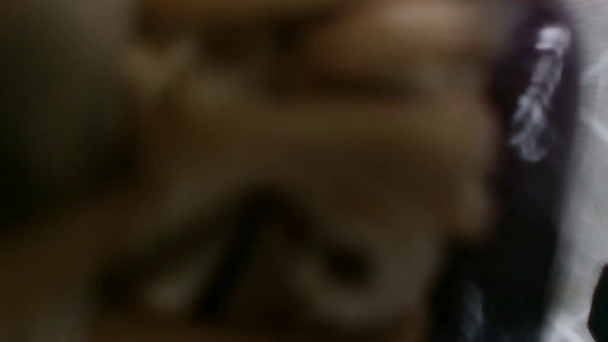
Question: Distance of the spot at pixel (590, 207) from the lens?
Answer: approximately 12.4 centimeters

